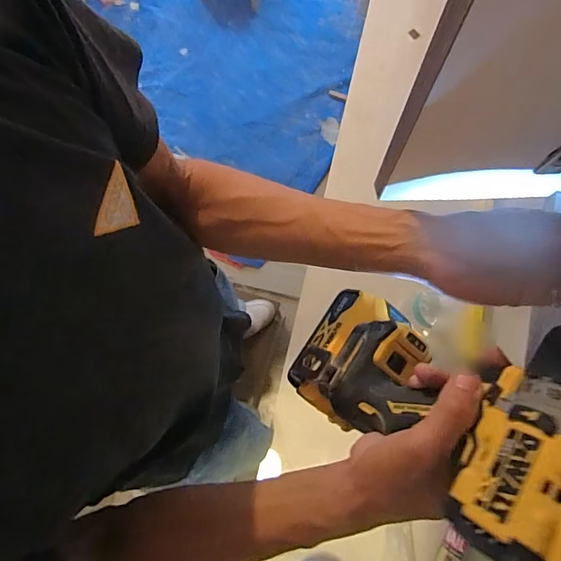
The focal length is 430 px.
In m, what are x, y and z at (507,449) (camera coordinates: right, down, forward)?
(0.116, 0.085, 0.222)

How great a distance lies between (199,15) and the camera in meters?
2.193

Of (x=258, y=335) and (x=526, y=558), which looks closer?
(x=526, y=558)

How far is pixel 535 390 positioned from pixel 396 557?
2.553ft

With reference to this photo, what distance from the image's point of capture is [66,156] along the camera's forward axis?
0.667 ft

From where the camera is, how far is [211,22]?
2183 mm

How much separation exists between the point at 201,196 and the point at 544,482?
315 mm

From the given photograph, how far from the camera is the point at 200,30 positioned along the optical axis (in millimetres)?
2173

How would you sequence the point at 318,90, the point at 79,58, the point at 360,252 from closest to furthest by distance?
the point at 79,58, the point at 360,252, the point at 318,90

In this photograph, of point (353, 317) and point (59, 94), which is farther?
point (353, 317)

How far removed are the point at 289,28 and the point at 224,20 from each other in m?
0.340

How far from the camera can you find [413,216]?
1.057 feet

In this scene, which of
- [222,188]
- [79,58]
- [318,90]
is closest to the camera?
[79,58]

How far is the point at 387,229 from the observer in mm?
326

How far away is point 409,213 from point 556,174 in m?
0.118

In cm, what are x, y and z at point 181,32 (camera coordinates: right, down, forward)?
(-50.2, -128.4, 218.9)

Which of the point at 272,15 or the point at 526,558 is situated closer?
the point at 526,558

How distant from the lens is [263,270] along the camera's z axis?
6.415ft

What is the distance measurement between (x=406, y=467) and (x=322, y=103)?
80.04 inches

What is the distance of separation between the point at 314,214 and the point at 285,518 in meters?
0.223

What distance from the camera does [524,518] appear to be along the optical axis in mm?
201

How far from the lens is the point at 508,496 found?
0.210m

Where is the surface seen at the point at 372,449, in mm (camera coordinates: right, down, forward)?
(62, 110, 291)
